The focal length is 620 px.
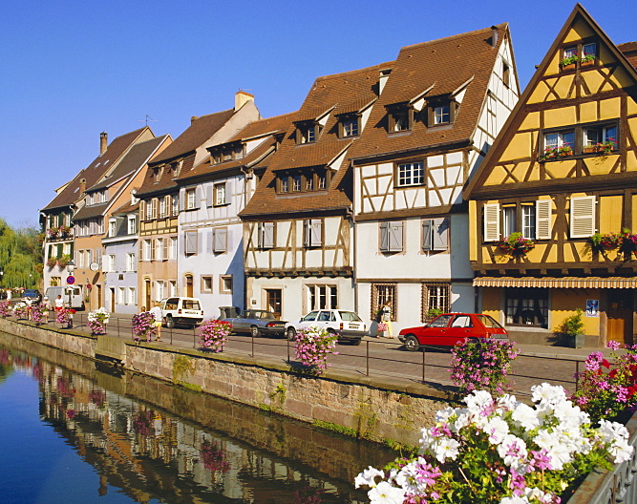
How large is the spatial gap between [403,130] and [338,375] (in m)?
16.0

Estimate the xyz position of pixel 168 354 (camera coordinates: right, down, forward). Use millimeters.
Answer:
(-5657, 3875, 23193)

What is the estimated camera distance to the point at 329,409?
15.4m

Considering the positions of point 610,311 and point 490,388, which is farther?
point 610,311

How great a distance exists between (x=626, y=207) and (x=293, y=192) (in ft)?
51.3

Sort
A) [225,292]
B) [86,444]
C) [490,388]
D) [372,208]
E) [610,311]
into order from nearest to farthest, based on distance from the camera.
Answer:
[490,388] → [86,444] → [610,311] → [372,208] → [225,292]

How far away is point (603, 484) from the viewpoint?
290 centimetres

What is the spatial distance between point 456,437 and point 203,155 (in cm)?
3904

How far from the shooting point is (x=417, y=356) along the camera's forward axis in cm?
1969

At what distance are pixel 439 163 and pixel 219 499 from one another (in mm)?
18556

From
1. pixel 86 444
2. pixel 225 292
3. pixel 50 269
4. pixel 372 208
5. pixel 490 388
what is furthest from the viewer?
pixel 50 269

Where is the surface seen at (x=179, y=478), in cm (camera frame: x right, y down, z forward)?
(-304, 494, 1323)

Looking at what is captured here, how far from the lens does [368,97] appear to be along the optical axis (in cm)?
3279

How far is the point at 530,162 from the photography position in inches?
940

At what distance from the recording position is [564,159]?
76.0ft

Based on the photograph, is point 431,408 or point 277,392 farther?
point 277,392

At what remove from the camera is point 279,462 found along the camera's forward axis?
14.0 m

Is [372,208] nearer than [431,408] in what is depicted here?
No

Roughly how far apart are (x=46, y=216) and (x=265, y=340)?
45055mm

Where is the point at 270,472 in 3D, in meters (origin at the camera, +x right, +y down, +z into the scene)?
(-1.05, 4.85, 13.41)

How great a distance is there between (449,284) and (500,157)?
219 inches

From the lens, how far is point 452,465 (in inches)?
151

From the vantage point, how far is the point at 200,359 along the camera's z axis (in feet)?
69.7
